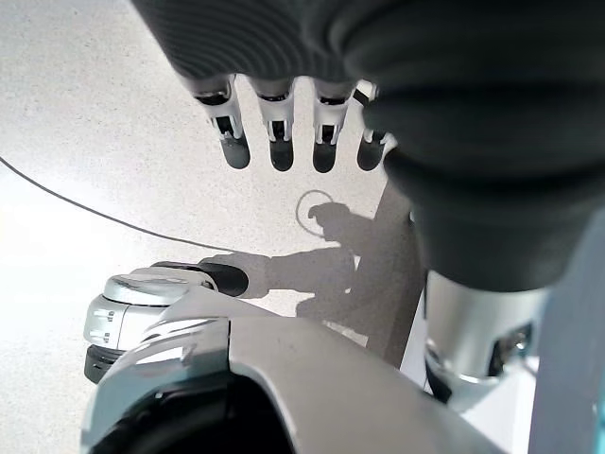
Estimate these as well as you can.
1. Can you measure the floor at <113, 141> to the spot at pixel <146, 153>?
5.4 cm
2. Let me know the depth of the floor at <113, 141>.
53.0 cm
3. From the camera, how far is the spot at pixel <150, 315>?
23.5 cm
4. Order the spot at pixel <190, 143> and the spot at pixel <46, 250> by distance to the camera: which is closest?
the spot at pixel <46, 250>
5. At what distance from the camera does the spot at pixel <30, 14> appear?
49.4 cm
